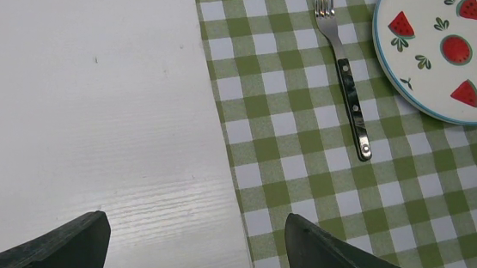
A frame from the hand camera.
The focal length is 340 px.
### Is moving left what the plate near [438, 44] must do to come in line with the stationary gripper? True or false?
true

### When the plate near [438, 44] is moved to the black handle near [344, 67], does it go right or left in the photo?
left

